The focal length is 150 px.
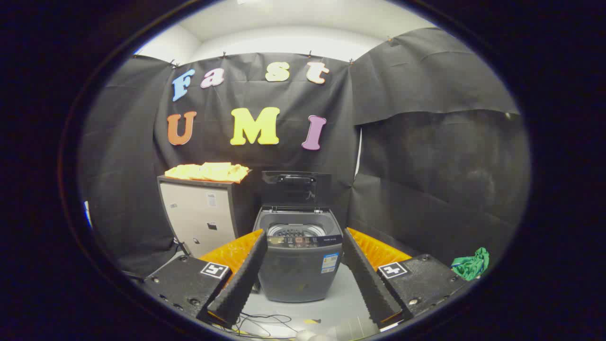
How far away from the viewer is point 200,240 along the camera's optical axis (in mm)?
536

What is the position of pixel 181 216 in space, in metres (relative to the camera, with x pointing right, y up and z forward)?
(-0.595, -0.241, 0.500)

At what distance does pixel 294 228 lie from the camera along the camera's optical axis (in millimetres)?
722

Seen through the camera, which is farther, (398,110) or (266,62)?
(266,62)

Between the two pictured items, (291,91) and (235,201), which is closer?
(235,201)

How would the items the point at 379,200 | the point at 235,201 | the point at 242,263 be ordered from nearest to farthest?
1. the point at 242,263
2. the point at 235,201
3. the point at 379,200

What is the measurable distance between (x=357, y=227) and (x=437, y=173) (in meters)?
0.716

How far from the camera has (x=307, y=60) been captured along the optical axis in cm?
97.4

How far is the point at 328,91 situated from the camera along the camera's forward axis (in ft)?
3.453

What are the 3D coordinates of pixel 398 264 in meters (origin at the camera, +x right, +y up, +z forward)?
(0.057, -0.066, 0.063)

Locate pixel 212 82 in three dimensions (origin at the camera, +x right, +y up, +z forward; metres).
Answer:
(-0.797, 0.870, 0.861)

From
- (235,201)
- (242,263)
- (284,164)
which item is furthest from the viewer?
(284,164)

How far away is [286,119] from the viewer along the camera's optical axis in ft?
3.436

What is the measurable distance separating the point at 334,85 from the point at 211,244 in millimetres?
1490

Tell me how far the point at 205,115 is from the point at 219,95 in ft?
0.703

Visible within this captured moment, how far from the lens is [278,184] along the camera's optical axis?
0.751m

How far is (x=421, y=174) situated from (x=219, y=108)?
141.1 cm

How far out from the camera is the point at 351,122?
106.7 cm

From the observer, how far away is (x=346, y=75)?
102.4 centimetres

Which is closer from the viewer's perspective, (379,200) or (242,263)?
(242,263)

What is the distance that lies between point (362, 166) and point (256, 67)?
1272 millimetres

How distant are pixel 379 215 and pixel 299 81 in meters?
1.263

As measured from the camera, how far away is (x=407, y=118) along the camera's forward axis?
25.65 inches
